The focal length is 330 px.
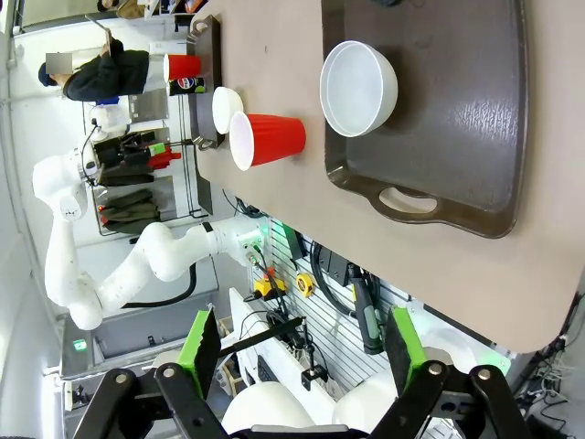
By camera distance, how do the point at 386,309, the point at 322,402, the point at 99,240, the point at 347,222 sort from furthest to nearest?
the point at 99,240 > the point at 322,402 > the point at 386,309 > the point at 347,222

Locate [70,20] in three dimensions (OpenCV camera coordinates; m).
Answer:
(-2.693, -2.454, 2.725)

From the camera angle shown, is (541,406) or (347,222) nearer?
(347,222)

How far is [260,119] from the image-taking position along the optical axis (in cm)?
50.6

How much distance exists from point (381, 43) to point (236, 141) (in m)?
0.301

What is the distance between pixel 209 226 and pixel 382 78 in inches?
34.54

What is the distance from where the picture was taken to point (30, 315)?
2936 mm

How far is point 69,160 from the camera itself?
2.050 ft

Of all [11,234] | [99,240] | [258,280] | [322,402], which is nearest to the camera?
[322,402]

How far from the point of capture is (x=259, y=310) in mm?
1247

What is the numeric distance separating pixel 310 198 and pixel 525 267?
1.259 feet

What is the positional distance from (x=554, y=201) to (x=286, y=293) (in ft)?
3.028

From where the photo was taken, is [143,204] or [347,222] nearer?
[347,222]

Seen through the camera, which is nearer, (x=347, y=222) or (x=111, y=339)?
(x=347, y=222)

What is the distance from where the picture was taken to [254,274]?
1196 millimetres

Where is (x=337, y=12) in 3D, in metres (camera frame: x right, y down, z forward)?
(0.057, -0.300, 0.395)

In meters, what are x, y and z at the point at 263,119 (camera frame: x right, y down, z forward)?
(-0.053, -0.172, 0.512)

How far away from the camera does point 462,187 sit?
31.9 centimetres

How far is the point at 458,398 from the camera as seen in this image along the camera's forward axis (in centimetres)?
8.7

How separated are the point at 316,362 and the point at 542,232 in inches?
34.70

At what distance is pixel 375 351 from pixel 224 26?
87.6cm

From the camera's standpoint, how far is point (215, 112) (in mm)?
749

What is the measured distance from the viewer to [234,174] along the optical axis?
35.05 inches
